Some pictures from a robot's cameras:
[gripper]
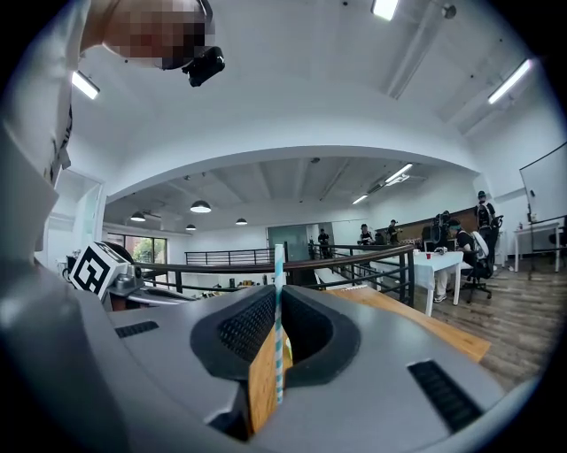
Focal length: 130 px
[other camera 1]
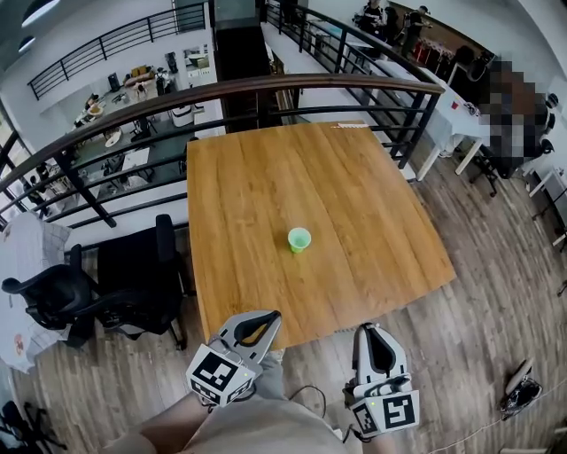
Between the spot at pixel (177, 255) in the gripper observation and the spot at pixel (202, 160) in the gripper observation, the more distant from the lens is the spot at pixel (177, 255) in the gripper observation.
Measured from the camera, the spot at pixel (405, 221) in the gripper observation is 4.2 metres away.
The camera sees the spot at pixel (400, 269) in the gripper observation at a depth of 1.2 metres.
